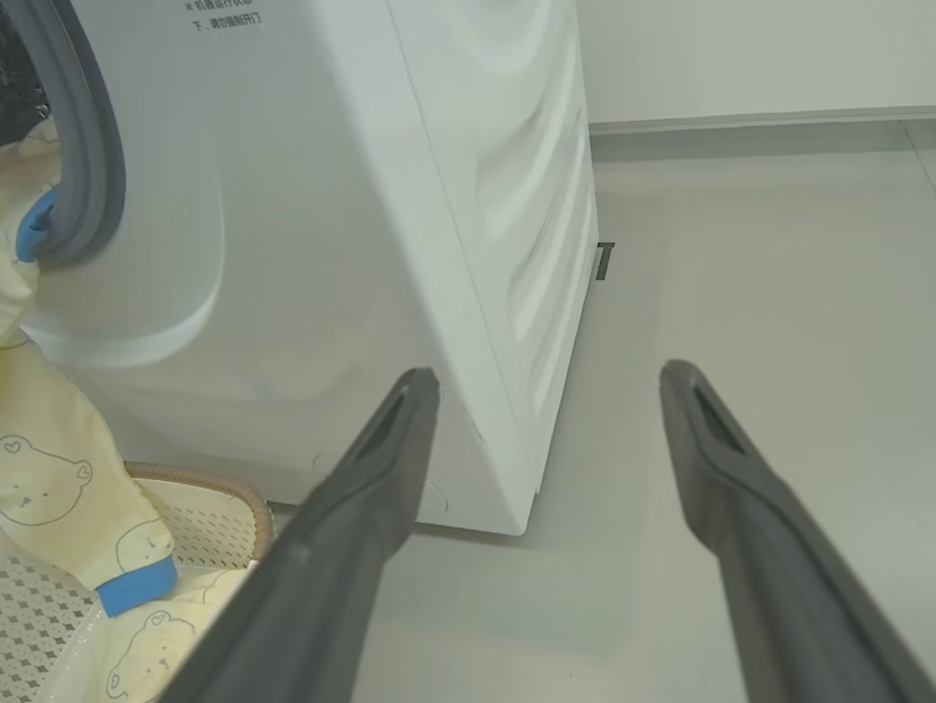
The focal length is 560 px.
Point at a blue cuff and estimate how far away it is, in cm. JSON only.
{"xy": [149, 581], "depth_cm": 43.9}
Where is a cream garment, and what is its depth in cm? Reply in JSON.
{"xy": [33, 456], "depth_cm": 38.2}
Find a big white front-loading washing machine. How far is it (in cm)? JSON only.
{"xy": [296, 63], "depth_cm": 20.2}
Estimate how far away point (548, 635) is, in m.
0.43
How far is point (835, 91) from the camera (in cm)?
73.0
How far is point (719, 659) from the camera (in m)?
0.40
